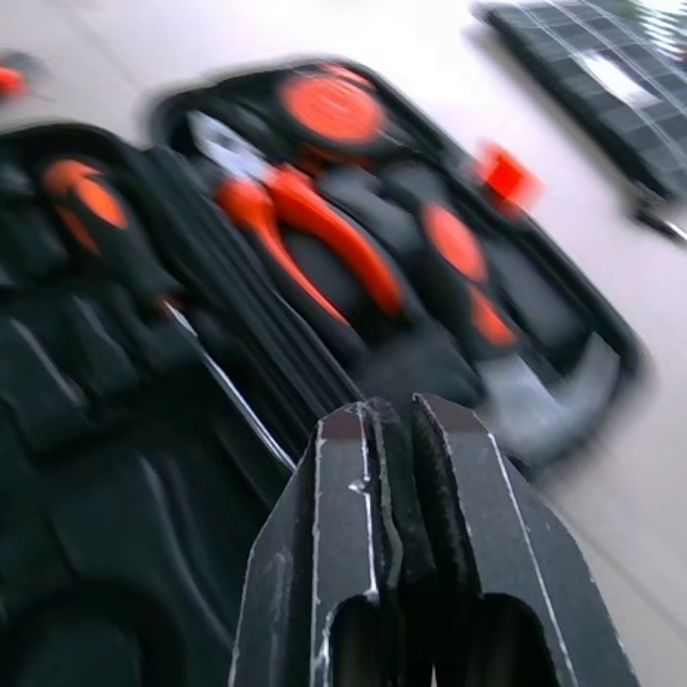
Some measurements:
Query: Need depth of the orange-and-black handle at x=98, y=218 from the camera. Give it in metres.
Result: 0.241 metres
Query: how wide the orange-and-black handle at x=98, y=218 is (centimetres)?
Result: 2.5 centimetres
